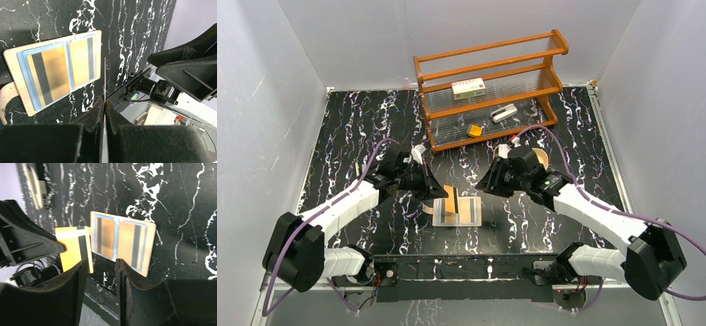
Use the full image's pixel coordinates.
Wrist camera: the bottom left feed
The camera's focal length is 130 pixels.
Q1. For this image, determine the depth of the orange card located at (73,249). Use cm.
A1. 21.8

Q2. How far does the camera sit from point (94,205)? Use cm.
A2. 30.4

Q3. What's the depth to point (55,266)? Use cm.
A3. 50.4

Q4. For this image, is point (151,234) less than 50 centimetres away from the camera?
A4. yes

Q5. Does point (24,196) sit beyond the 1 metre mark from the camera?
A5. no

